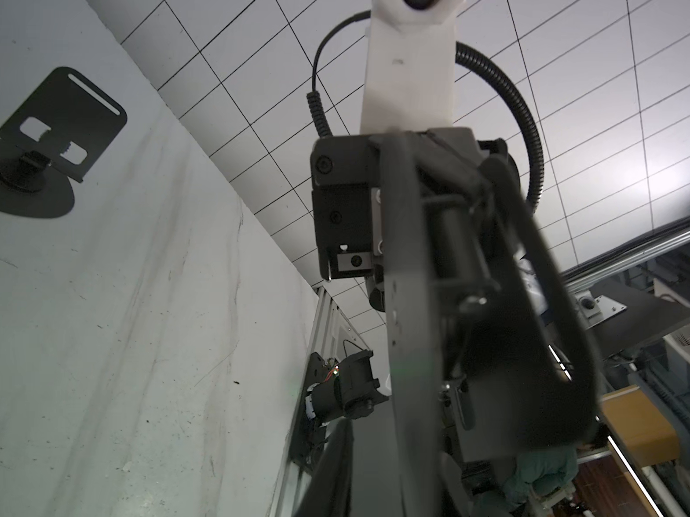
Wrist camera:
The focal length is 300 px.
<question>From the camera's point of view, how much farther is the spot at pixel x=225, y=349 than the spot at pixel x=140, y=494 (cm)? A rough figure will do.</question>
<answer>15 centimeters</answer>
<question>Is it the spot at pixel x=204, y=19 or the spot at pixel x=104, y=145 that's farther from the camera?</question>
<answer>the spot at pixel x=204, y=19</answer>
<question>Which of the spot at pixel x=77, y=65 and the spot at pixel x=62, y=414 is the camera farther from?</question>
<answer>the spot at pixel x=77, y=65</answer>
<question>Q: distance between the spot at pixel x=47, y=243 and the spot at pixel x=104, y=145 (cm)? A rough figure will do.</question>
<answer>11 centimeters</answer>
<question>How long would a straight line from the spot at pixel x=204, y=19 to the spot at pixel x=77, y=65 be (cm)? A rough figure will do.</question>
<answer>21 centimeters</answer>
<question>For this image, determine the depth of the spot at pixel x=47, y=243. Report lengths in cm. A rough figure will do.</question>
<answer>31 centimeters</answer>
